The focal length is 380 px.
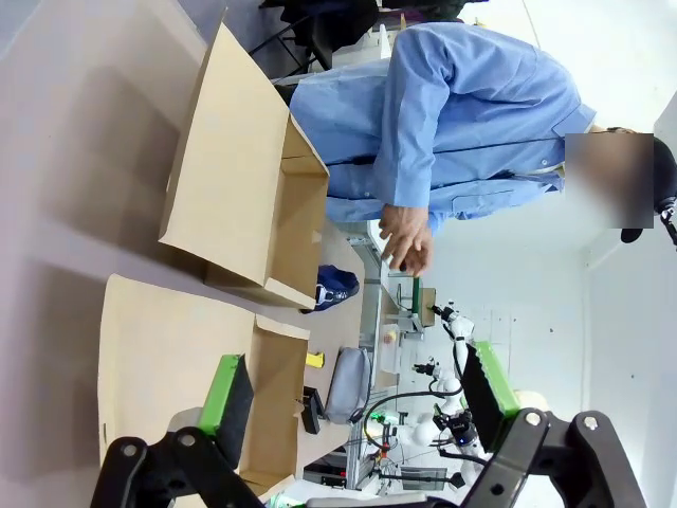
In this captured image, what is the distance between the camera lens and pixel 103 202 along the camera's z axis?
30.9 centimetres

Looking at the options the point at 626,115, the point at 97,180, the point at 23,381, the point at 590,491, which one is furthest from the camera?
the point at 626,115

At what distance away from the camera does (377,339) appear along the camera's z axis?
2.080 m

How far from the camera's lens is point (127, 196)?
339mm

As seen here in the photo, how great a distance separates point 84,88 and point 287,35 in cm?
227.8

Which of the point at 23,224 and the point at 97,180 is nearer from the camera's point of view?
the point at 23,224

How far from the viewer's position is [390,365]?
2392 millimetres

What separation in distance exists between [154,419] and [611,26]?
2.882 metres

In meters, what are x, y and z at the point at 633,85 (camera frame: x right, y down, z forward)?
(2.141, -1.266, 1.977)

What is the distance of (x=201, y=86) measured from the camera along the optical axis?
0.309 metres

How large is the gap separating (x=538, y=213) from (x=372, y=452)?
2.745 meters

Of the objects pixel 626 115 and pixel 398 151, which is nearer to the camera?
pixel 398 151

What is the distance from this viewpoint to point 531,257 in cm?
386.5

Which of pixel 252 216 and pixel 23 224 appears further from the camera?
pixel 252 216

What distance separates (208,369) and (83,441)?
14.6 cm

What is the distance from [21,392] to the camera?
0.214 metres

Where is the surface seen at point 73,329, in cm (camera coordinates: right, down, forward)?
(-23.1, 6.1, 27.4)

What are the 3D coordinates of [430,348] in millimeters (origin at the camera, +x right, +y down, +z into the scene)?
(925, 900, 3733)

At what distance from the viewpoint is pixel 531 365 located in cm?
343.0

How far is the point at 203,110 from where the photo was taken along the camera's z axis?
0.317 metres

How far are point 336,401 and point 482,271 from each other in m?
3.428

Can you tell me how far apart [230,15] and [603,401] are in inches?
163.77

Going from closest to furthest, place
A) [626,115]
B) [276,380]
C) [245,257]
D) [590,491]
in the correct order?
[590,491] < [245,257] < [276,380] < [626,115]
